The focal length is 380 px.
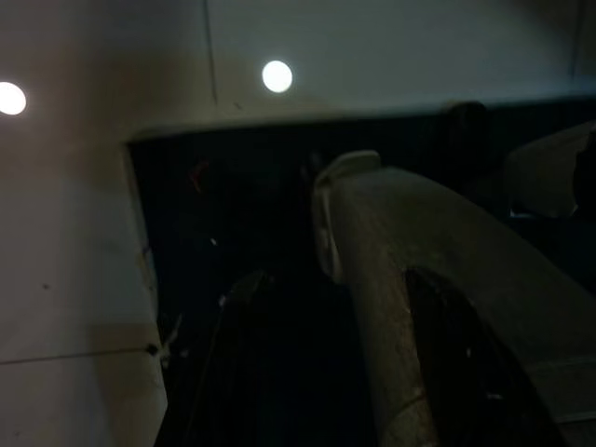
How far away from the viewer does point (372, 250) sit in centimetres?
14.7

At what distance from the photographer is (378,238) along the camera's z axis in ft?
0.489

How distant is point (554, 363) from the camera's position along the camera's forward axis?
9.7 centimetres

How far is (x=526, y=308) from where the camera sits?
0.363ft

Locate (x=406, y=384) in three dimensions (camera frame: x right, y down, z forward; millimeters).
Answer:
(28, 44, 102)

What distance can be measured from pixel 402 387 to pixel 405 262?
4.1 centimetres

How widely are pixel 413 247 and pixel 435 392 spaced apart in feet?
0.188

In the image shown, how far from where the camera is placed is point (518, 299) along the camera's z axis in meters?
0.114

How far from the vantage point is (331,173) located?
287 millimetres

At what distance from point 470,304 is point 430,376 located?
2.0 centimetres

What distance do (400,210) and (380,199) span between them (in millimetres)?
18

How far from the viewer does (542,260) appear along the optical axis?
0.132 metres

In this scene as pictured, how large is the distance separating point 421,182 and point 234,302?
0.137 meters

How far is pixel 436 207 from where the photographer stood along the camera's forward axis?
16.2 cm

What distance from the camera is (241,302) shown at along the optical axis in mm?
89

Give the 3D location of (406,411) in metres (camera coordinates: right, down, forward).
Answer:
(0.028, 0.049, 0.099)

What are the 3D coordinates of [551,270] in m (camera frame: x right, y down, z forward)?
(0.085, 0.016, 0.128)
